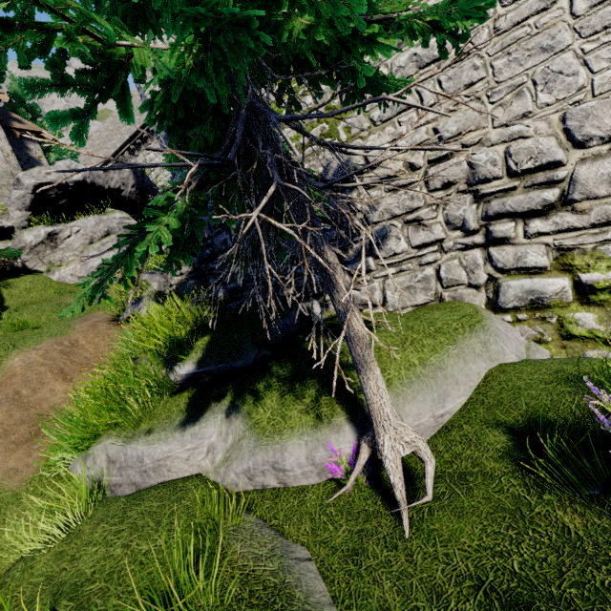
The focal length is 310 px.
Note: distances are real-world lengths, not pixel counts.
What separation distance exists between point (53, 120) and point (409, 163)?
4.94 m

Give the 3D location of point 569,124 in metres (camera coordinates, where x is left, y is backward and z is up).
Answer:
(-3.59, -4.16, 2.46)

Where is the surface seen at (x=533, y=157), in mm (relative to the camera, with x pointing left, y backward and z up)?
(-3220, -4320, 2099)

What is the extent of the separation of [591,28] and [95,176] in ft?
56.8

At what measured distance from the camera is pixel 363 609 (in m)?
2.19

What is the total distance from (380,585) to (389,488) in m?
1.02

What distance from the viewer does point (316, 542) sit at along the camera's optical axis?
2.90 metres

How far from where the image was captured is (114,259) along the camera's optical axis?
2.05m

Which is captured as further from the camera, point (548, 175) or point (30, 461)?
point (30, 461)

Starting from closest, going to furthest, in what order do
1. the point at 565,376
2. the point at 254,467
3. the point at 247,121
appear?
the point at 247,121 < the point at 565,376 < the point at 254,467

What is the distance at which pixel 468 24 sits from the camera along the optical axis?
3.04 metres

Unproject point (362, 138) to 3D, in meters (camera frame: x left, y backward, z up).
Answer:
(-1.07, -5.74, 3.13)

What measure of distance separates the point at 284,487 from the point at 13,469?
4.83 meters

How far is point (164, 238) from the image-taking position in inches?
81.5

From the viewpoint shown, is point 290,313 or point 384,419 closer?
point 384,419

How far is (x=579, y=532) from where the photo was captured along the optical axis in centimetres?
212

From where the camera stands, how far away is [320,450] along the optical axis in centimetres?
358

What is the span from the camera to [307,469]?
3592mm

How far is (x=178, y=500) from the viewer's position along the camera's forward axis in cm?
345

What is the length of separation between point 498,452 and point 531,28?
5661mm

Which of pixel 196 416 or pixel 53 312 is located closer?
pixel 196 416

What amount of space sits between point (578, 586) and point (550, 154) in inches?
187

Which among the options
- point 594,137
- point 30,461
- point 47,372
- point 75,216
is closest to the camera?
point 594,137
